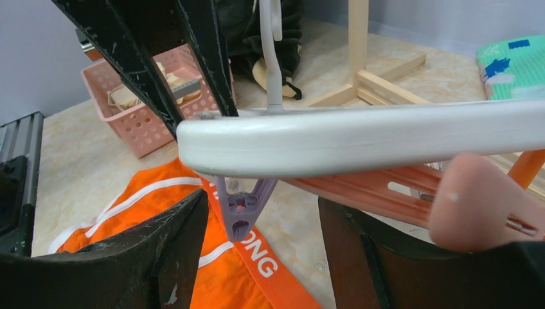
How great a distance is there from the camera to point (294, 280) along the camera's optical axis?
0.247 meters

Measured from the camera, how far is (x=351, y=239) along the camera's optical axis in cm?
9.5

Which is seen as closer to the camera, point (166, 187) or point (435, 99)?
point (166, 187)

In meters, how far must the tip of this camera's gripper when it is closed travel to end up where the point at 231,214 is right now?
0.020

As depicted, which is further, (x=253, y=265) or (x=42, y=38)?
(x=42, y=38)

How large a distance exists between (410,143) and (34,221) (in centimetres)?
49.9

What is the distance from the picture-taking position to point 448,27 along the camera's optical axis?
1.683 feet

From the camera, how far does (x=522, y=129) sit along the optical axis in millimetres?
80

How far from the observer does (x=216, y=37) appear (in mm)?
121

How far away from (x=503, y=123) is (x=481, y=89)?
412 mm

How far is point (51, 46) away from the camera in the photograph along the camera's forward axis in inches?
23.84

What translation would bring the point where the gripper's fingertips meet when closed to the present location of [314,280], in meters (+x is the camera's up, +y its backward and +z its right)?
(-0.091, -0.100, 0.042)

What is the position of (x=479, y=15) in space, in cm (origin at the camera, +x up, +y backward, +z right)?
(23.6, -46.2, 34.9)

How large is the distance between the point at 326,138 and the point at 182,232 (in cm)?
6.7

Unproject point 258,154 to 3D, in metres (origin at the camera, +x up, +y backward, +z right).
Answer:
(0.000, -0.069, -0.004)

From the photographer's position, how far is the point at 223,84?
5.09 inches

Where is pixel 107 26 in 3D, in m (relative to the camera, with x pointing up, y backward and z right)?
(0.050, -0.106, -0.064)

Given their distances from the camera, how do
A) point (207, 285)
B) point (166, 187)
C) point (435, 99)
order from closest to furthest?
point (207, 285) < point (166, 187) < point (435, 99)

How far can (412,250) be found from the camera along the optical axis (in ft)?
0.228

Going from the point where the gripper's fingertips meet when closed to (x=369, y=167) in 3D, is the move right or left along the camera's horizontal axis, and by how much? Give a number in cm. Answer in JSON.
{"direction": "right", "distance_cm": 2.8}

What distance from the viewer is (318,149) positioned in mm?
68

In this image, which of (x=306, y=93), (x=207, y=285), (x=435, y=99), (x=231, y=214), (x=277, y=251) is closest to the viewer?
(x=231, y=214)

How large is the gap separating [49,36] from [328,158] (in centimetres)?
76.9

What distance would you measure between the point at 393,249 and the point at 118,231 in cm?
32.1

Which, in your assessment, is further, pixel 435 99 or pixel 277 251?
pixel 435 99

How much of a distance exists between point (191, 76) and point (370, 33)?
0.410 metres

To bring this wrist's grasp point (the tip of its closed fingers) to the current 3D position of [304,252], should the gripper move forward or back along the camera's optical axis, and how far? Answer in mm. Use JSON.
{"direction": "forward", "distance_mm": 122}
